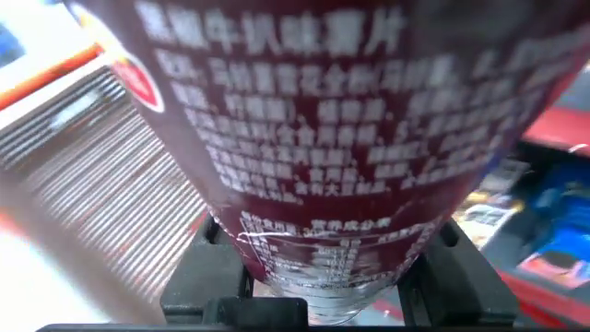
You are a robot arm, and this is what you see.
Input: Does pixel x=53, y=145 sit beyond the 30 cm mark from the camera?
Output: yes
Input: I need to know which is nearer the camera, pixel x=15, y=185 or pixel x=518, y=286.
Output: pixel x=15, y=185
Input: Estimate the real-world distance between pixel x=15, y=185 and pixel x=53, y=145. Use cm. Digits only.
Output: 7.6
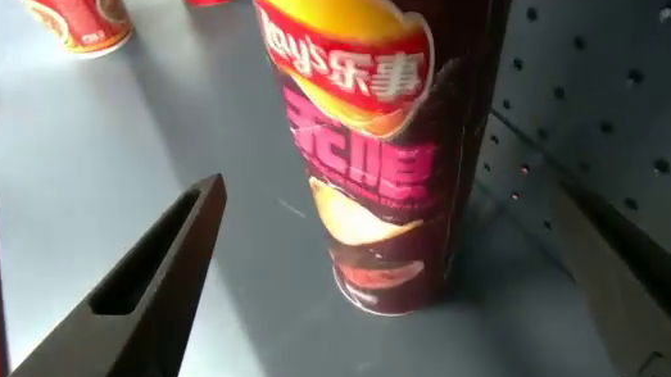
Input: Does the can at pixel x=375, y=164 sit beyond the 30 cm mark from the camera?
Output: no
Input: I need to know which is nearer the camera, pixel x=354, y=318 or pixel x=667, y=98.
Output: pixel x=667, y=98
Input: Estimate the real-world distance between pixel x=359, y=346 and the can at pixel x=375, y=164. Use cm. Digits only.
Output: 13.5
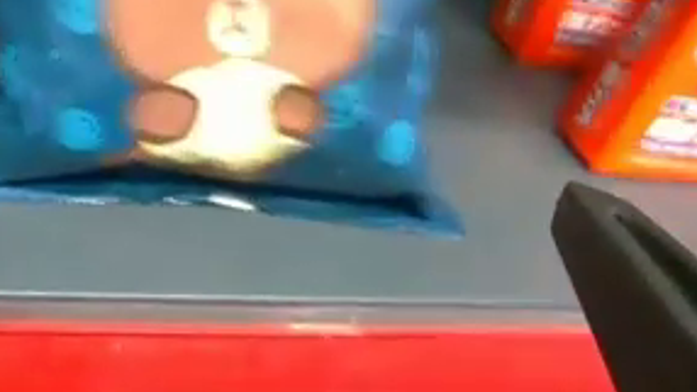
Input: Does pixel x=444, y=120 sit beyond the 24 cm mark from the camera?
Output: yes
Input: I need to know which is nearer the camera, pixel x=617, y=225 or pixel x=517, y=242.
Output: pixel x=617, y=225
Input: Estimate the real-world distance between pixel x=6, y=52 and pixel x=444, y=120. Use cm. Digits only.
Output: 22.3
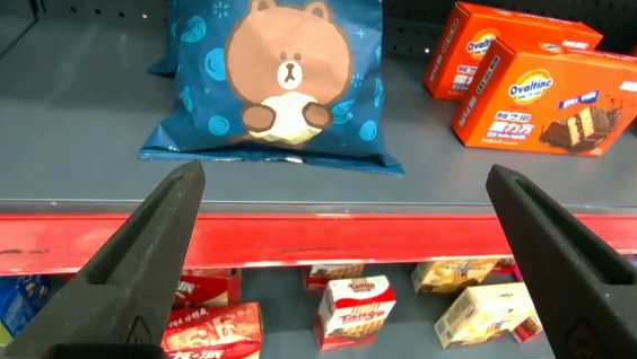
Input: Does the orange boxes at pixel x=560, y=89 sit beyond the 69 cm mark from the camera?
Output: no
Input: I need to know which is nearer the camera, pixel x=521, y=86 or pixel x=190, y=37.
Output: pixel x=190, y=37
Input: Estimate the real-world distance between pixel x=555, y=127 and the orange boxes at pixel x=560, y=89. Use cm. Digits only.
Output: 4.6
